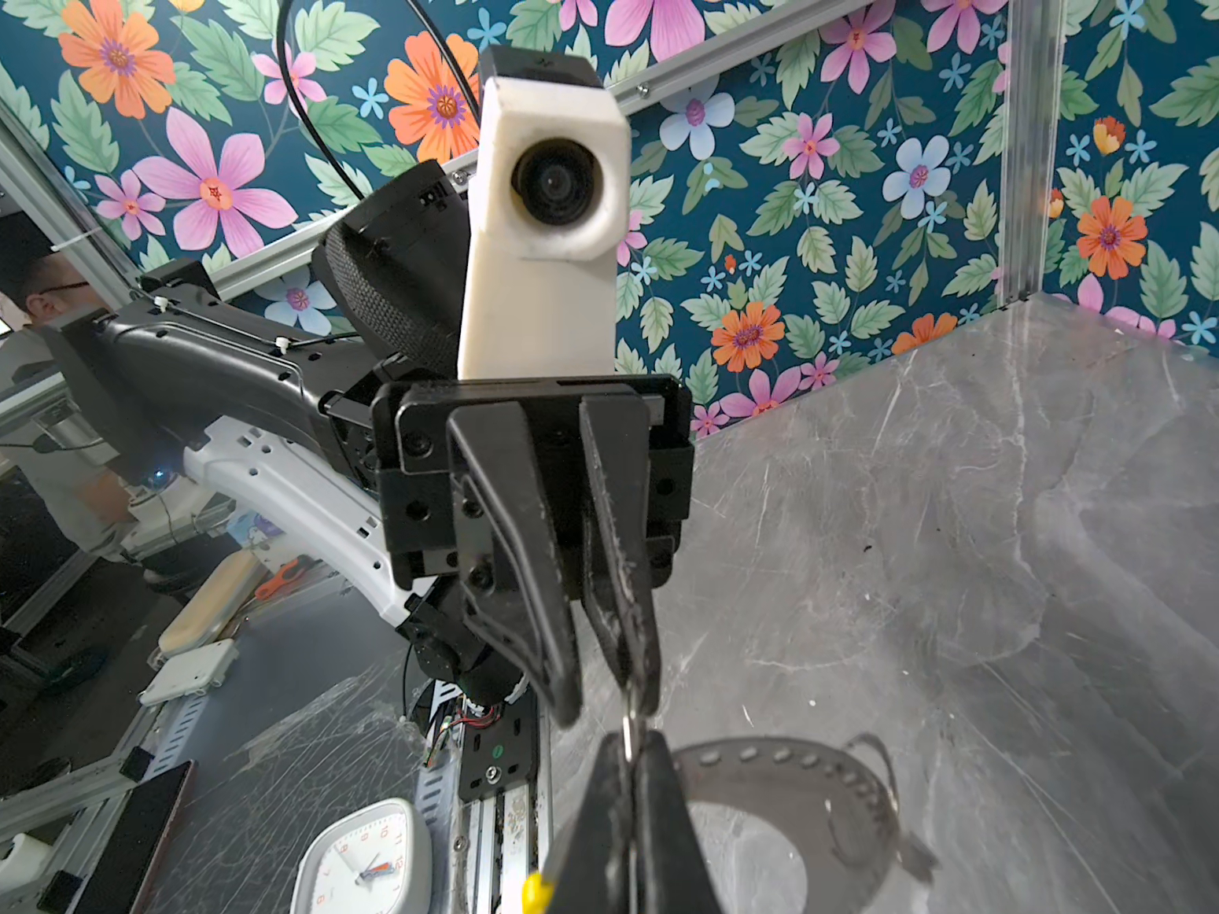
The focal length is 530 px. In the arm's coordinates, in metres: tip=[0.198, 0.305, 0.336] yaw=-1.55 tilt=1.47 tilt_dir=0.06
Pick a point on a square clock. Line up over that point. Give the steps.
Square clock: at (363, 874)
Where the gripper would land: below the image
Offset right in the image ≈ -0.304 m
Offset up in the image ≈ 0.121 m
Image right, in the arm's axes = (cos(yaw), sin(yaw)) = (cos(-1.55), sin(-1.55)) = (0.021, -1.000)
Image up, in the arm's axes = (-sin(yaw), cos(yaw)) = (1.000, 0.021)
Move = offset right × image right + offset up × image up = -0.304 × (0.021, -1.000) + 0.121 × (1.000, 0.021) = (0.115, 0.307) m
Target = tip + move = (0.198, 0.305) + (0.115, 0.307) = (0.313, 0.612) m
Distance to move = √(0.115² + 0.307²) = 0.328 m
Lined up to begin with (within 0.02 m)? 0.328 ≥ 0.02, so no
